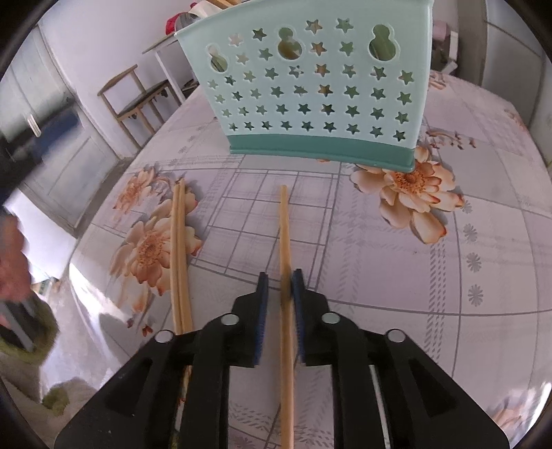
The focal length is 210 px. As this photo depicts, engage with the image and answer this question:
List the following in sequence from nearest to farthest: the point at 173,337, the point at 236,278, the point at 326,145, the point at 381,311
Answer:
the point at 173,337, the point at 381,311, the point at 236,278, the point at 326,145

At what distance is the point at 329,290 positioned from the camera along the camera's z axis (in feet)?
0.397

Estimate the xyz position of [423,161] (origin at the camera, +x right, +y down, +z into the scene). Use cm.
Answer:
(12.9, -6.2, 15.7)

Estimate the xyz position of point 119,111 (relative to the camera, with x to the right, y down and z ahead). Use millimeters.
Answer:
(-1275, -913, 1079)

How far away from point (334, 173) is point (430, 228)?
90 millimetres

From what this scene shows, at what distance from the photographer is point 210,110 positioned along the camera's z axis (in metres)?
0.310

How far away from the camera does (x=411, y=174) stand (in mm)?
152

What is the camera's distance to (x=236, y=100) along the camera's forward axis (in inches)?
6.13

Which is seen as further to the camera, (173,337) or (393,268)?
(393,268)

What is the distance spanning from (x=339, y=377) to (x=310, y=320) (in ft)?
0.102

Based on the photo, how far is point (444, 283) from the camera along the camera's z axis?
10.3 centimetres

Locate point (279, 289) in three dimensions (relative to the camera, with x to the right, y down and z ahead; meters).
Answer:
(-0.002, 0.037, 0.128)

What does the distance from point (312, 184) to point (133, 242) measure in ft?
0.621

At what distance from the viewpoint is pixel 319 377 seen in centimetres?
9.5

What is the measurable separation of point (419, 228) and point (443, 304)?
56mm

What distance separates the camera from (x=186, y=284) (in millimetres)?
143

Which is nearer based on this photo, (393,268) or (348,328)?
(348,328)

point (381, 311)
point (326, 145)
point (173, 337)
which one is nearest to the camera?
point (173, 337)

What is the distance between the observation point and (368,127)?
138mm

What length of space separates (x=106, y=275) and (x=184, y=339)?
186 millimetres

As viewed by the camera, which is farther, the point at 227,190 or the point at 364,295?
the point at 227,190

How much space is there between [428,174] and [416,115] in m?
0.060

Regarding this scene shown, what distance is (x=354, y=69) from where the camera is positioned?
0.334ft
